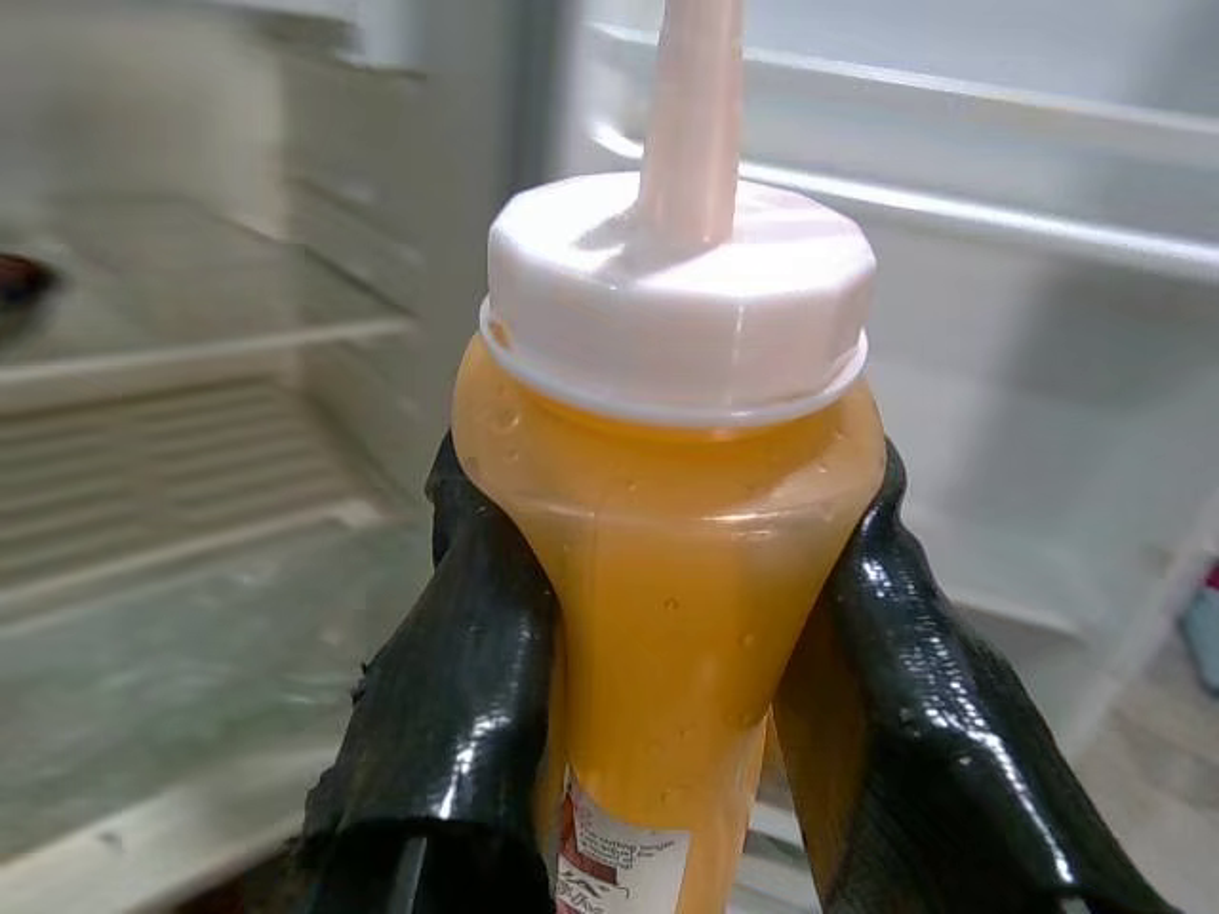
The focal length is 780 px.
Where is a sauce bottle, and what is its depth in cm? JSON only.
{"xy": [667, 417], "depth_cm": 5.9}
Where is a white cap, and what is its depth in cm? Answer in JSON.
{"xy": [682, 296], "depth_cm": 5.7}
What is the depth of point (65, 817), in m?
0.608
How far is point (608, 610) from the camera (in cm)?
6.6
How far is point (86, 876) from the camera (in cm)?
59.0
